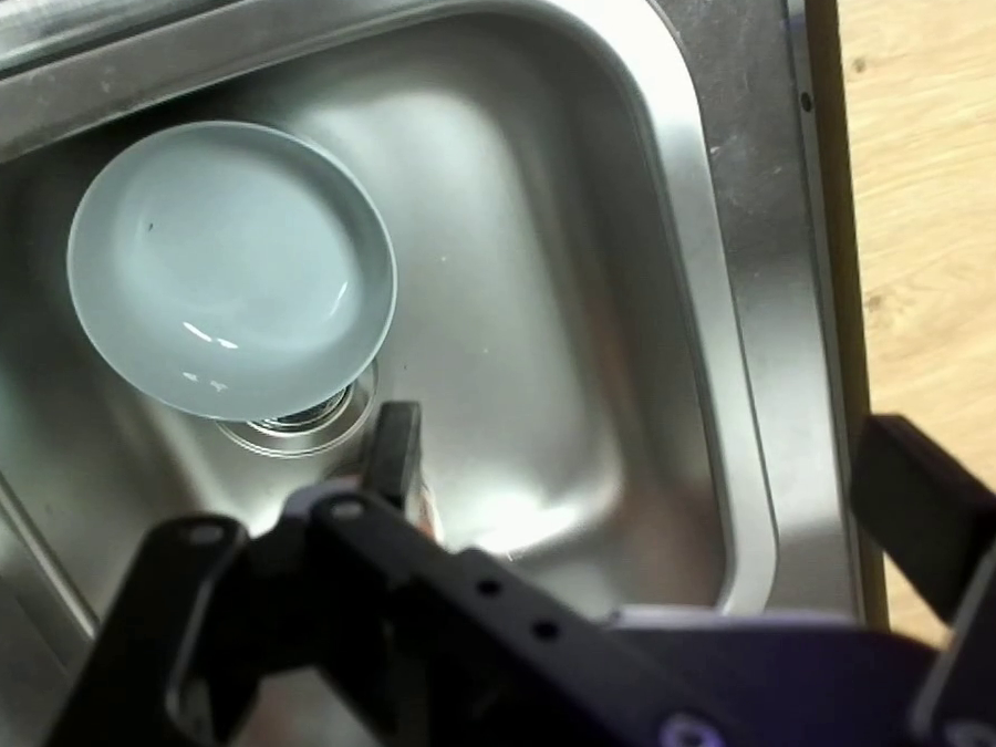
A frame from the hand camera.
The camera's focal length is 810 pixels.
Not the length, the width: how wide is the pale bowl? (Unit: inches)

Around 7.5 in, I'd say.

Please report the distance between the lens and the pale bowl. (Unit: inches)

20.6 in.

